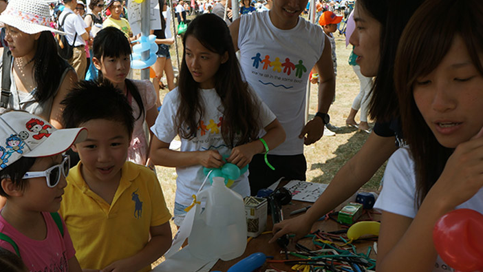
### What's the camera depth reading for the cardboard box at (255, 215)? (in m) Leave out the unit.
2.12

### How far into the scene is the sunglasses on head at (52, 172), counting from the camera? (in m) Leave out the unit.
1.74

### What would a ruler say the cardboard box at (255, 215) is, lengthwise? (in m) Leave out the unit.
0.11

